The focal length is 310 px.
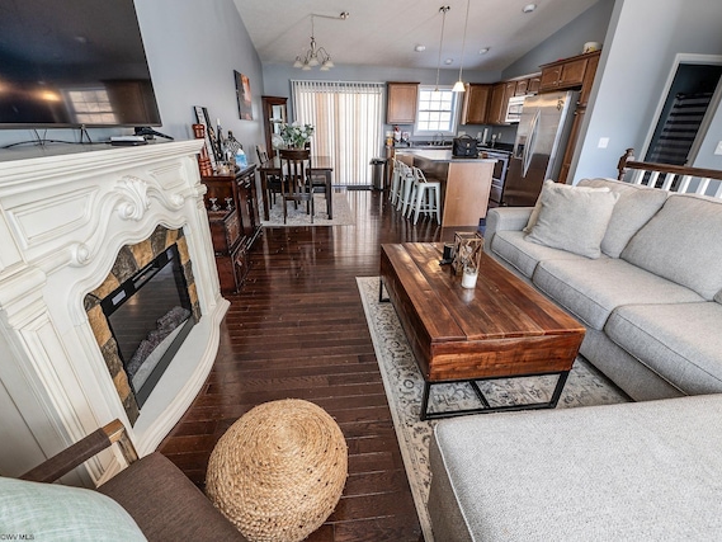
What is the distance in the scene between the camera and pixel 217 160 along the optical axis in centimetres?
313

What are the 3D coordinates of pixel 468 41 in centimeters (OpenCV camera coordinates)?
(188, -401, 546)

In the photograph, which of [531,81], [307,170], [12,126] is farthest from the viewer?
[531,81]

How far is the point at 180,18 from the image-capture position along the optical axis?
2.45 metres

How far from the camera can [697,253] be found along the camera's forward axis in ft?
5.82

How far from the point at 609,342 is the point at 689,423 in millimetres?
790

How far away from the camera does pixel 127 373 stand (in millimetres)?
1381

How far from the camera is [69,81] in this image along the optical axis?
1.21 m

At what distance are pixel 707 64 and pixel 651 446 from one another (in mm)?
4954

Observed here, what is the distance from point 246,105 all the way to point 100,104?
3.83m

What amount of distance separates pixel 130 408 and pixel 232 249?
4.92 feet

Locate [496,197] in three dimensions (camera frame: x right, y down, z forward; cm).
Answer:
(268, -146, 621)

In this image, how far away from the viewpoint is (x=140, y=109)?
1.62 m

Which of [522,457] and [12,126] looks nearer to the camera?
[522,457]

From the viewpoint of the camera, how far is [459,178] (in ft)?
14.2

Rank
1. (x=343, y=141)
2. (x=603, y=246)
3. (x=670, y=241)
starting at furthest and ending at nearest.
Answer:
1. (x=343, y=141)
2. (x=603, y=246)
3. (x=670, y=241)

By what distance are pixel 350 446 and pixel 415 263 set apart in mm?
1105

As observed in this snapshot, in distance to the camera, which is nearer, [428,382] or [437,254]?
[428,382]

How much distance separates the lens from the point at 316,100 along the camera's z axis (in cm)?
667

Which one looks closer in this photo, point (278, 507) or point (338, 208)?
point (278, 507)

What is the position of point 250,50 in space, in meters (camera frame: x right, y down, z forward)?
(-1.83, -3.64, 5.13)

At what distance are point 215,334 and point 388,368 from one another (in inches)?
45.7

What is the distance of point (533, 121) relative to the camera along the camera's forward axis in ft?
15.8
